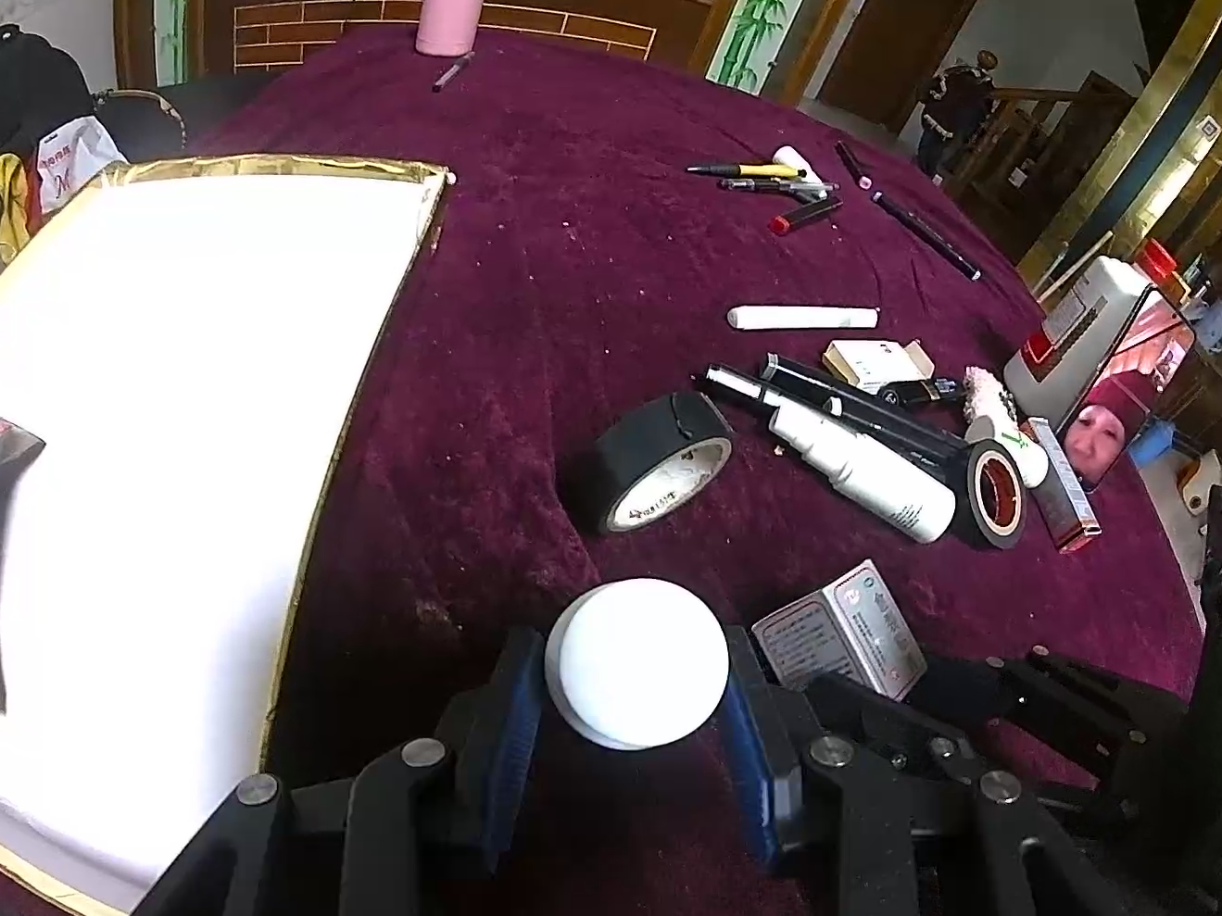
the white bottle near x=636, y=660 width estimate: 3 centimetres
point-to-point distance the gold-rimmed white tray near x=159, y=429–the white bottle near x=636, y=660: 20 centimetres
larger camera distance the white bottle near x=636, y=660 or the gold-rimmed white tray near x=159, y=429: the gold-rimmed white tray
